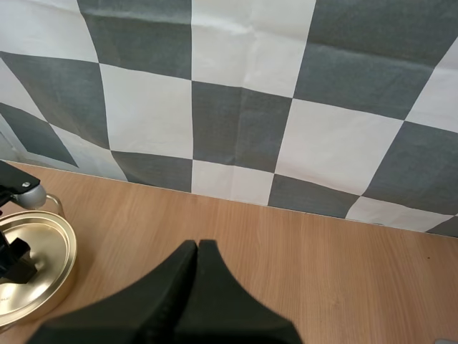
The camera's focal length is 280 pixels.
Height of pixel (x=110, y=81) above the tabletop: 20.5 cm
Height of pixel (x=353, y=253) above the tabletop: 0.0 cm
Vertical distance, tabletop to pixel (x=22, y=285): 6.3 cm
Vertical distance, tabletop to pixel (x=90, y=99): 16.9 cm
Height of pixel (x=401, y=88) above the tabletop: 27.8 cm
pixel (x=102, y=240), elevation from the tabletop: 0.0 cm
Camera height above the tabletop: 47.0 cm
